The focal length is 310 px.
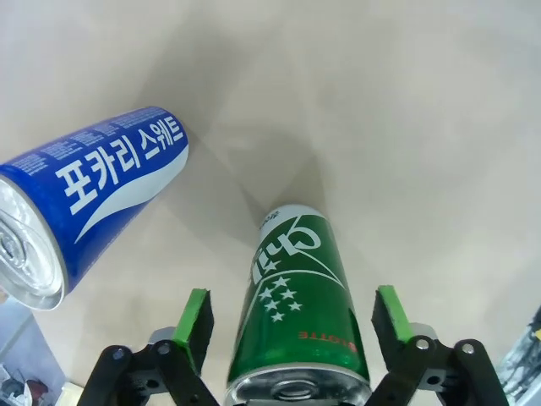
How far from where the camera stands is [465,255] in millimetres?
209

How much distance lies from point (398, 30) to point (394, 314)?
0.507ft

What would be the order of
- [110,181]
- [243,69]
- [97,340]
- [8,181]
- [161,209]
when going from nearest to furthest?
[8,181] < [110,181] < [243,69] < [161,209] < [97,340]

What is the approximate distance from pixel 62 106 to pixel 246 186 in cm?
15.0

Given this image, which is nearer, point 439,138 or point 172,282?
point 439,138

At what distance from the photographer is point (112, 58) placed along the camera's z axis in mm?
166

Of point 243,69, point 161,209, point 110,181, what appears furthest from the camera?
point 161,209

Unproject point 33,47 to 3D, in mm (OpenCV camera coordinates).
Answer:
(-180, -123, 159)

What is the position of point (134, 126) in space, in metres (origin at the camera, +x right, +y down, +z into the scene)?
(-0.065, -0.040, 0.136)

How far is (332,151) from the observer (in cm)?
18.4

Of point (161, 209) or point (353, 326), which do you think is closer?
point (353, 326)

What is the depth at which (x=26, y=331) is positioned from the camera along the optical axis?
4.645 feet

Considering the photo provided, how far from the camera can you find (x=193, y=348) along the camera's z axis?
0.101 metres

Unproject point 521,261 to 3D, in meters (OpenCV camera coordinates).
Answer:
(0.230, 0.048, 0.209)

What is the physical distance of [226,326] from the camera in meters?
0.254

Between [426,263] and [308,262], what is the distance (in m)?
0.138

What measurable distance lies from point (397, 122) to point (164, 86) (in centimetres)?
14.6

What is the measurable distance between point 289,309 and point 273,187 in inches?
4.20

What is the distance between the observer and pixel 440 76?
15.8 cm

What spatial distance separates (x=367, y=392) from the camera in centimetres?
8.4

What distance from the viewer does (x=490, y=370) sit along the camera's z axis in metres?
0.068

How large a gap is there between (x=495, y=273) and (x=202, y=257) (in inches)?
9.91

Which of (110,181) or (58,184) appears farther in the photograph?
(110,181)
